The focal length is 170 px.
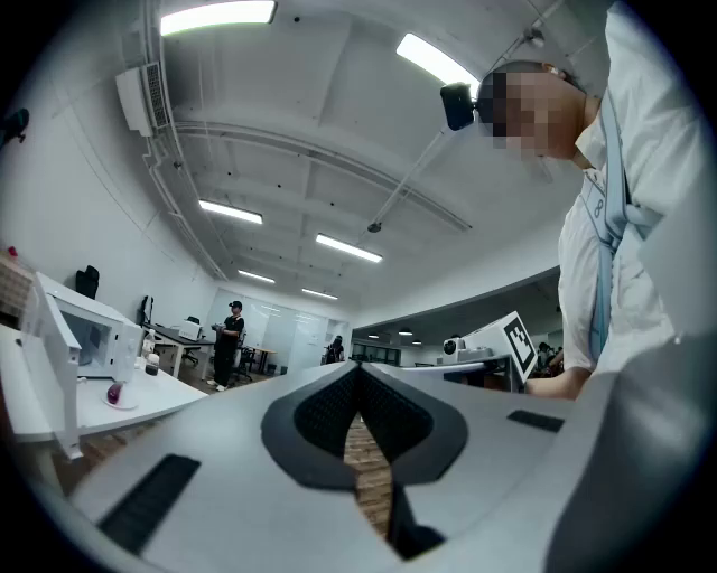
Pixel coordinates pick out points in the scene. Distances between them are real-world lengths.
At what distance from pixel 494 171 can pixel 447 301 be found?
2168mm

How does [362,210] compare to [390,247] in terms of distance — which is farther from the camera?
[390,247]

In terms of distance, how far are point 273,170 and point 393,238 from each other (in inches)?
103.87

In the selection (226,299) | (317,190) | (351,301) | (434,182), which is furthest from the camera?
(351,301)

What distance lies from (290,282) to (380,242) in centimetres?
380.9

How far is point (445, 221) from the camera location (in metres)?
2.583

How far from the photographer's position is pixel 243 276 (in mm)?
5318

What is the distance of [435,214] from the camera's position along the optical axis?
249.8cm

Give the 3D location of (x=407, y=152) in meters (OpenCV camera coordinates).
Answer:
(0.589, -1.580, 1.709)

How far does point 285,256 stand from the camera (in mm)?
5093

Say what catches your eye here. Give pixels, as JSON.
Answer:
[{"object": "eggplant", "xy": [117, 392]}]

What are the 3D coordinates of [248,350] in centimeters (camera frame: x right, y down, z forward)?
(-313.9, 194.2, 413.1)

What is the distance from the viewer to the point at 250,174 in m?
2.384

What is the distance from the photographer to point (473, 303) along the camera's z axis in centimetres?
243.1

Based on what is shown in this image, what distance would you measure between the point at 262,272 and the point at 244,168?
156.50 inches

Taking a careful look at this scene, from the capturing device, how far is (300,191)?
2760mm

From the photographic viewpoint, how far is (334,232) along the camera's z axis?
372.5 centimetres

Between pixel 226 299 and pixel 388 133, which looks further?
pixel 226 299
